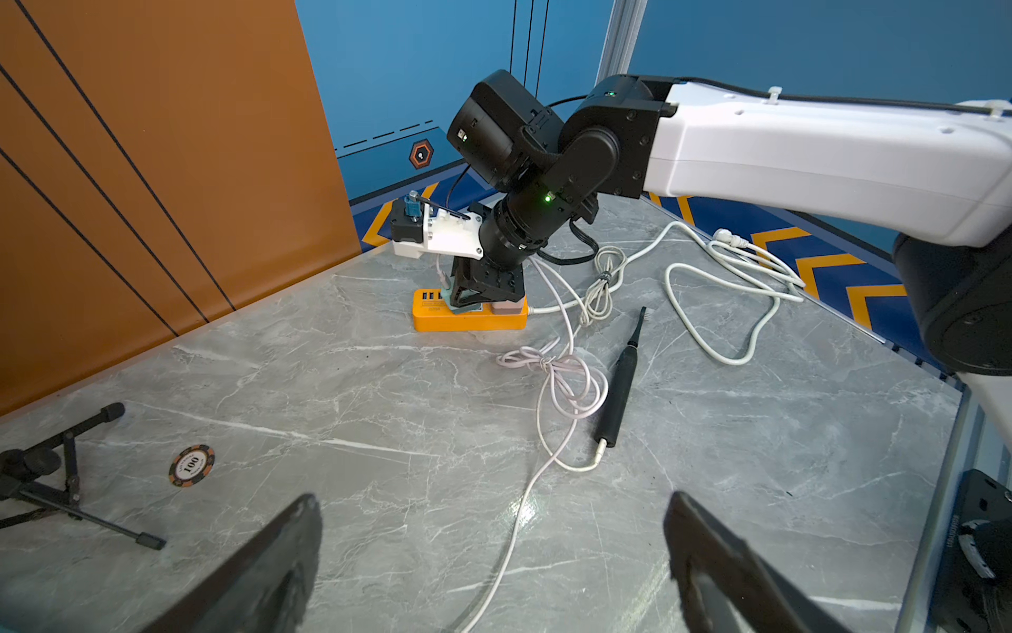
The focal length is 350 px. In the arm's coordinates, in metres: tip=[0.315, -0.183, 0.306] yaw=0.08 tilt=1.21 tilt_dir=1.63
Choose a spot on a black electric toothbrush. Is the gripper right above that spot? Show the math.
Black electric toothbrush: at (613, 410)
Where the gripper would land: (474, 611)
Error right in the picture ~ 0.157 m
Error up in the picture ~ 0.173 m
Picture right, in the arm's axes = (cos(yaw), sin(yaw)) = (cos(0.08), sin(0.08)) = (0.997, 0.080)
Picture up, in the arm's axes = (-sin(yaw), cos(yaw)) = (-0.080, 0.997)
Move = error right * picture right + error up * picture up = 0.157 * (0.997, 0.080) + 0.173 * (-0.080, 0.997) = (0.143, 0.185) m
Goal = tip + move = (0.315, -0.183) + (0.143, 0.185) = (0.458, 0.002) m
Distance to move = sqrt(0.143**2 + 0.185**2) = 0.234 m
Lined up (within 0.02 m)? 0.234 >= 0.02, so no
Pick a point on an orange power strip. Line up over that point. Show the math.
Orange power strip: at (434, 317)
Where the gripper would land: (474, 611)
Error right in the picture ~ -0.066 m
Error up in the picture ~ 0.289 m
Picture right, in the arm's axes = (cos(yaw), sin(yaw)) = (cos(0.08), sin(0.08)) = (0.997, 0.080)
Picture up, in the arm's axes = (-sin(yaw), cos(yaw)) = (-0.080, 0.997)
Move = error right * picture right + error up * picture up = -0.066 * (0.997, 0.080) + 0.289 * (-0.080, 0.997) = (-0.089, 0.283) m
Goal = tip + move = (0.315, -0.183) + (-0.089, 0.283) = (0.226, 0.100) m
Distance to move = sqrt((-0.089)**2 + 0.283**2) = 0.297 m
Lined up already (within 0.02 m)? 0.297 >= 0.02, so no
